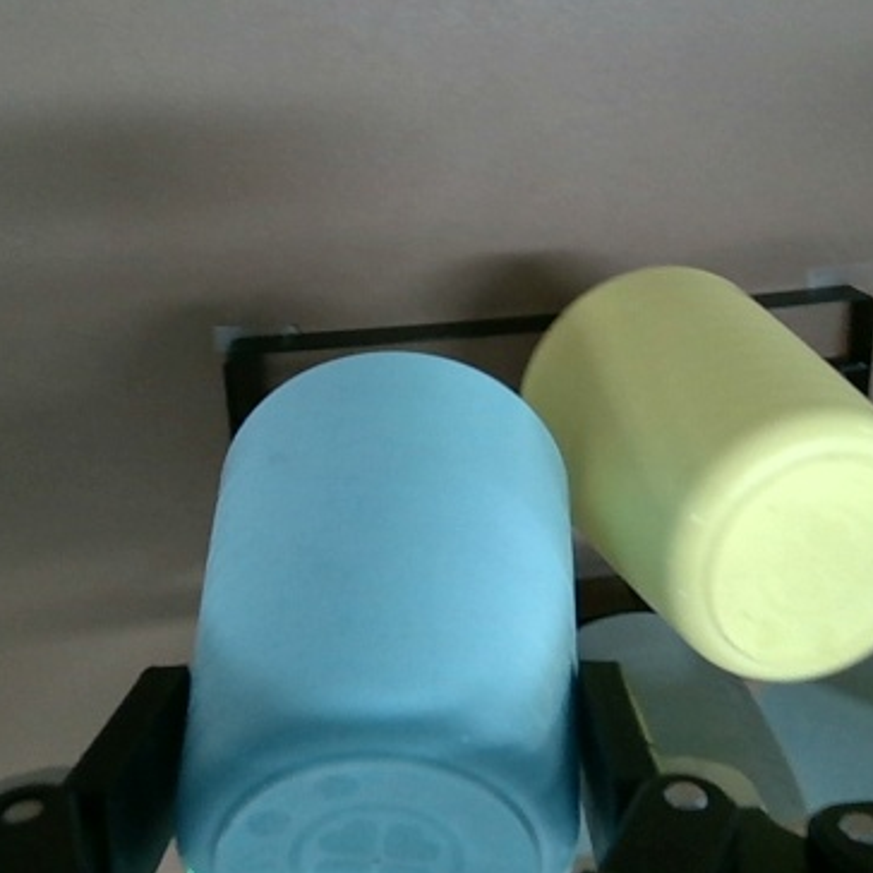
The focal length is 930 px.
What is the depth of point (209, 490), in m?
0.334
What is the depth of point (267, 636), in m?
0.136
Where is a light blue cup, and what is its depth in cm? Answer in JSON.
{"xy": [380, 754], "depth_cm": 11.9}
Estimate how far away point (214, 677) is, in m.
0.137
